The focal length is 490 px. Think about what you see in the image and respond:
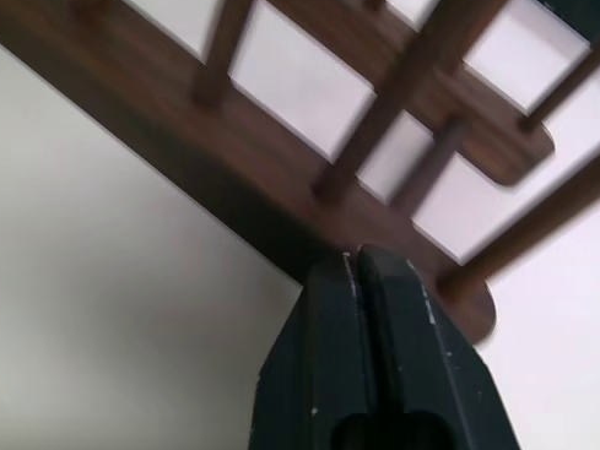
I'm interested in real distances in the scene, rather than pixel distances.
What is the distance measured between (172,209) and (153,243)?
12 mm

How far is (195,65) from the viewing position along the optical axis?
124mm

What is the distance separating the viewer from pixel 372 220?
0.384 ft

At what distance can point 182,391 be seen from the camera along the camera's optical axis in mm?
94

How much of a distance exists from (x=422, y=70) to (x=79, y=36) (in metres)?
0.082

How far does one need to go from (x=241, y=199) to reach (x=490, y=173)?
0.394ft

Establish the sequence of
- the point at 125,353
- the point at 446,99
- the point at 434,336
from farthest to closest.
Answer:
the point at 446,99 > the point at 125,353 > the point at 434,336

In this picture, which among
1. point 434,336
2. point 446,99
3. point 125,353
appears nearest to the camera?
point 434,336

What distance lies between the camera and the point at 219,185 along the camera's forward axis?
4.54 inches

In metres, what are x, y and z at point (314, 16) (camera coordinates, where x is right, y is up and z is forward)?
(0.006, 0.080, 0.188)

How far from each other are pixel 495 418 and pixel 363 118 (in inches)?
2.41

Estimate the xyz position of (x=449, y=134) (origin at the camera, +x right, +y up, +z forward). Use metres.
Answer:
(0.056, 0.034, 0.181)

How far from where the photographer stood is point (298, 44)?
20.0 cm

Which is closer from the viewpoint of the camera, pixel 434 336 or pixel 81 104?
pixel 434 336

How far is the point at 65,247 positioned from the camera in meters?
0.102

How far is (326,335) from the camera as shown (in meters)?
0.066

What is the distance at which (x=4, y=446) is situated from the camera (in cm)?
7.8

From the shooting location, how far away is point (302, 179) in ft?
0.384

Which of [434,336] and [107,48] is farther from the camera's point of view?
[107,48]

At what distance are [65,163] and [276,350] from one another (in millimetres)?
76

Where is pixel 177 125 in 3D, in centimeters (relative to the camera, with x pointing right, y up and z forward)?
(-2.8, 2.3, 11.2)

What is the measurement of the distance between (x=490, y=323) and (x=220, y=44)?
0.091 meters

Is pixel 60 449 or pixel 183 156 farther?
pixel 183 156
